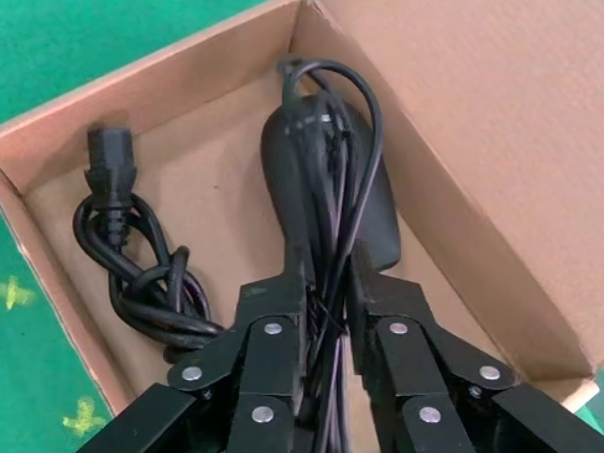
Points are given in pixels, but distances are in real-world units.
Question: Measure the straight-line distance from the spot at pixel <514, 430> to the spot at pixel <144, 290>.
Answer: 7.4 inches

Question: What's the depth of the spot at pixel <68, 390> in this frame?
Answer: 9.6 inches

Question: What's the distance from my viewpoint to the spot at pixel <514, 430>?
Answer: 3.5 inches

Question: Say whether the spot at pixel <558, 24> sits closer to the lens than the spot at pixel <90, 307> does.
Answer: yes

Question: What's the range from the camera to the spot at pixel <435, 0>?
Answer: 9.6 inches

